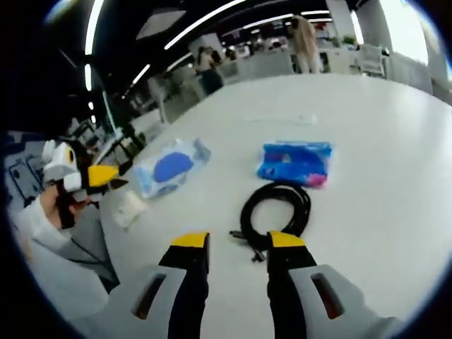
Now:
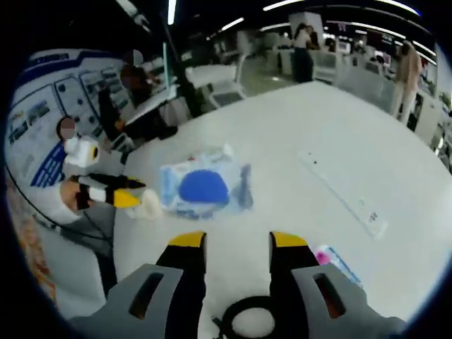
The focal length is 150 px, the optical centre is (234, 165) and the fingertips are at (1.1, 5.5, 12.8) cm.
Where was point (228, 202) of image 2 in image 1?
[193, 164]
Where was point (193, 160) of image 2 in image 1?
[157, 153]
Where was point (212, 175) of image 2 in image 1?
[175, 154]
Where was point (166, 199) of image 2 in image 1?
[146, 188]
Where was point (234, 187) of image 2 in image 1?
[193, 154]
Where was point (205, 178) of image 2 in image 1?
[170, 158]
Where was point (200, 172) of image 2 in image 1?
[166, 157]
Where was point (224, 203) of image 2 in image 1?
[191, 165]
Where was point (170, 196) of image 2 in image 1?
[148, 185]
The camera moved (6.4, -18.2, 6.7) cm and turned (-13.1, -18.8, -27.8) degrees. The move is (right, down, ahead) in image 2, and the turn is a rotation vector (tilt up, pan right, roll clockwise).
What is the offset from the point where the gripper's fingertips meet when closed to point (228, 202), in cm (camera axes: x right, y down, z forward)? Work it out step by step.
Match in image 1: (193, 164)
Lens distortion: small
Corrected for the turn = (193, 164) rotated by (13.1, 18.8, 27.8) degrees = (255, 123)
Shift in y = 123 − 202 = -79 px
Pixels from centre = 123 − 165 = -42 px
Depth = (focal length × move down − pixels from centre × move ahead) / shift = (150 × (-18.2) − (-42) × 6.7) / (-79) = (-2730 − (-281.4)) / (-79) = -2448.6 / (-79) = 31.0 cm
Right of the camera ≈ -1.3 cm
Down from the camera ≈ 7.8 cm
Offset = (right, down, depth) − fingertips = (-1.3, 7.8, 31.0) − (1.1, 5.5, 12.8) = (-2.4, 2.3, 18.2) cm
Between the fingers? no
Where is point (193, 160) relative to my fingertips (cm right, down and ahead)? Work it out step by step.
Match in image 1: (157, 153)
Lens distortion: too large to triangulate
Estimated depth ≈ 34.2 cm
Right of the camera ≈ -9.7 cm
Down from the camera ≈ -1.1 cm
Offset = (right, down, depth) − fingertips = (-9.7, -1.1, 34.2) − (1.1, 5.5, 12.8) = (-10.8, -6.6, 21.4) cm
Between the fingers? no
